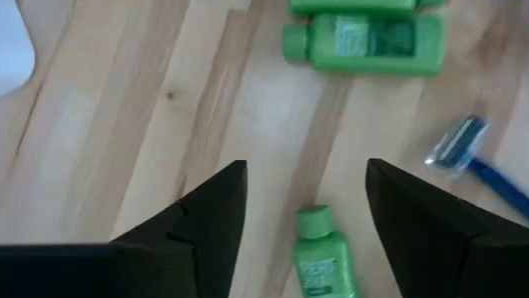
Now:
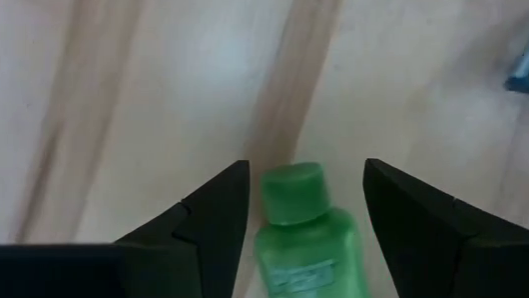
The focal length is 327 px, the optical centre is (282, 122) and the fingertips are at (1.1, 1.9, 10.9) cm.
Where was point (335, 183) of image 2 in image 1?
[337, 216]
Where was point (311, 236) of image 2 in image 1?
[323, 244]
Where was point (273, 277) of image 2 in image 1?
[302, 266]
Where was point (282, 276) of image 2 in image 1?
[307, 266]
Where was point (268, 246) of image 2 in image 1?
[299, 250]
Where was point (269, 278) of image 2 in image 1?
[300, 267]
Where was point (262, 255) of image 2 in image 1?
[296, 255]
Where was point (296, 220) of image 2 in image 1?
[315, 236]
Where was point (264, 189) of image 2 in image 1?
[297, 219]
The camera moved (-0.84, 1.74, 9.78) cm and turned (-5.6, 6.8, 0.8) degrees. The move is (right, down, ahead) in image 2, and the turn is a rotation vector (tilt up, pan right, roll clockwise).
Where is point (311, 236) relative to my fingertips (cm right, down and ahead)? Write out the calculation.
In image 1: (323, 244)
Lens distortion: small
With the camera's turn undone = (323, 244) rotated by (5.6, -6.8, -0.8) degrees = (285, 208)
Disparity in y = 208 - 236 = -28 px
Pixels from centre = 208 - 122 = 86 px
Depth = (focal length * move down - pixels from centre * move ahead) / disparity = (327 * 1.74 - 86 * 9.78) / (-28) = (568.98 - 841.08) / (-28) = -272.1 / (-28) = 9.7 cm
Right of the camera = (x - centre x) * depth / focal length = (311 - 282) * 9.7 / 327 = 0.9 cm
Down from the camera = (y - centre y) * depth / focal length = (236 - 122) * 9.7 / 327 = 3.4 cm
From the fingertips = (right, down, depth) - fingertips = (0.9, 3.4, 9.7) - (1.1, 1.9, 10.9) = (-0.2, 1.5, -1.2) cm
Between the fingers? maybe
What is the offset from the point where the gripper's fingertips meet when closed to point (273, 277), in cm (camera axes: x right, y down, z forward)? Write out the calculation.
In image 1: (302, 266)
Lens distortion: small
With the camera's turn undone = (302, 266) rotated by (5.6, -6.8, -0.8) degrees = (265, 229)
Disparity in y = 229 - 277 = -48 px
Pixels from centre = 229 - 122 = 107 px
Depth = (focal length * move down - pixels from centre * move ahead) / disparity = (327 * 1.74 - 107 * 9.78) / (-48) = (568.98 - 1046.46) / (-48) = -477.48 / (-48) = 9.9 cm
Right of the camera = (x - centre x) * depth / focal length = (273 - 282) * 9.9 / 327 = -0.3 cm
Down from the camera = (y - centre y) * depth / focal length = (277 - 122) * 9.9 / 327 = 4.7 cm
From the fingertips = (right, down, depth) - fingertips = (-0.3, 4.7, 9.9) - (1.1, 1.9, 10.9) = (-1.4, 2.8, -1.0) cm
Between the fingers? no
